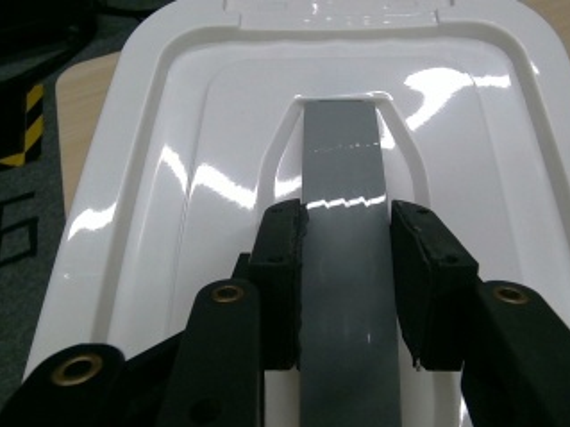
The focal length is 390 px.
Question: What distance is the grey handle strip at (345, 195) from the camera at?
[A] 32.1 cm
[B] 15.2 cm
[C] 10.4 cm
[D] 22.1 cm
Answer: C

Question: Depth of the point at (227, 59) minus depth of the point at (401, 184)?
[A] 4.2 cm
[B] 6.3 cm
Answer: A

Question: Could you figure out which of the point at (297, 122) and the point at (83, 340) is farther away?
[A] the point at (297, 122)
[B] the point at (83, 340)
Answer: A

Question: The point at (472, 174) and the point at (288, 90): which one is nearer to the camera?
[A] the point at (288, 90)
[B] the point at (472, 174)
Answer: B

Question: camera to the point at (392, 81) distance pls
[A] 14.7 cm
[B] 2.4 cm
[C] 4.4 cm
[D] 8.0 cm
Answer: A

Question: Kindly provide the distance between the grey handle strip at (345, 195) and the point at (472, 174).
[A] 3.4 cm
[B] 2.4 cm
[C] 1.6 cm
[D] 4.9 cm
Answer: D

